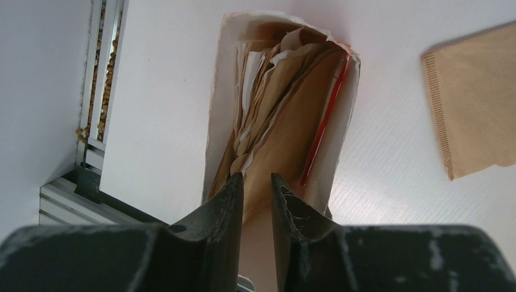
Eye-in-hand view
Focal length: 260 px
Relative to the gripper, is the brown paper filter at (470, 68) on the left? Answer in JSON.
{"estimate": false}
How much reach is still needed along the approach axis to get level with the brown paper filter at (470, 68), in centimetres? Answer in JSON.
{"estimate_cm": 9}
